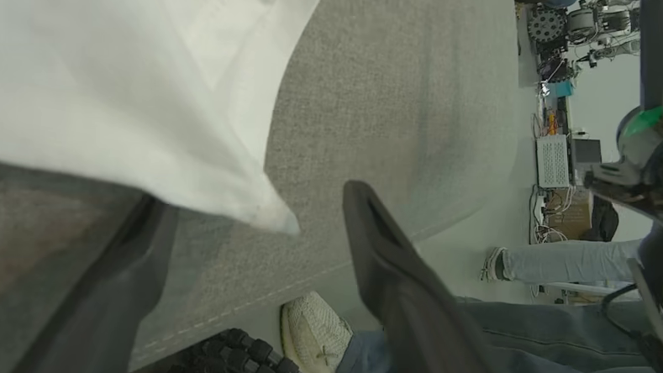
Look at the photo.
How far is pixel (x=234, y=352) from me, looking through this camera, in meters? Digits only.
0.36
Nearer to camera: pixel (x=568, y=94), or pixel (x=570, y=266)?
pixel (x=570, y=266)
please estimate depth for pixel (x=402, y=271)
(in meters) Digits only.
0.09
Pixel (x=535, y=78): less than 1m from camera? Reply YES or NO.
NO
Need to know the nearer one: pixel (x=528, y=218) or pixel (x=40, y=250).
pixel (x=40, y=250)
